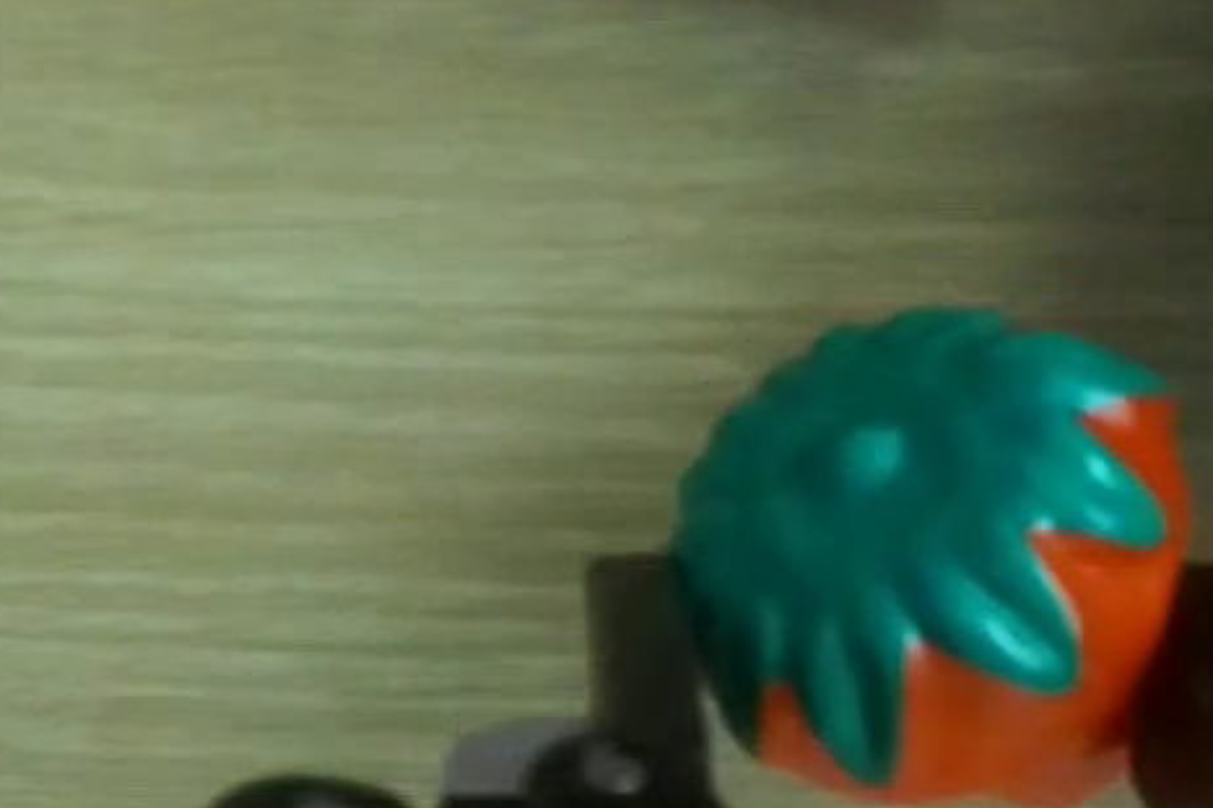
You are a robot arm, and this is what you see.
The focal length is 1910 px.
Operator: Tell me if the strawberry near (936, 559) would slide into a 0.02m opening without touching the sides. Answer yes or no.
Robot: no
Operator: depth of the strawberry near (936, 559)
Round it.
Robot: 0.15m
